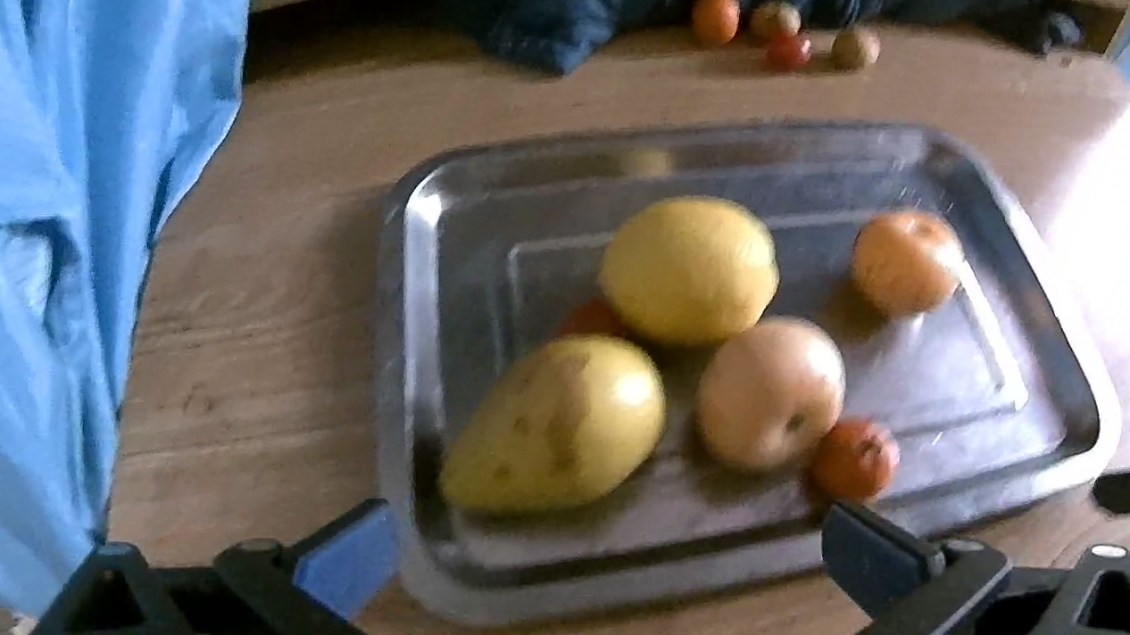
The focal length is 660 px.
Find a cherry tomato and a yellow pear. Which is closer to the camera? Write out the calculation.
Cherry tomato: pixel (593, 317), depth ~ 23.9 cm
Yellow pear: pixel (556, 424), depth ~ 18.7 cm
Compare the depths: 18.7 < 23.9
Closer to the camera: yellow pear
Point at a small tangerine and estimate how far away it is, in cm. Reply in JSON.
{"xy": [856, 457], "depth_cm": 21.3}
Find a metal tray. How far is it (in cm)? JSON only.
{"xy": [419, 370], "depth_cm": 23.7}
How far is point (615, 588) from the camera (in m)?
0.196
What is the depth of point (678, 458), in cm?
23.2
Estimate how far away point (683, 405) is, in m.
0.241
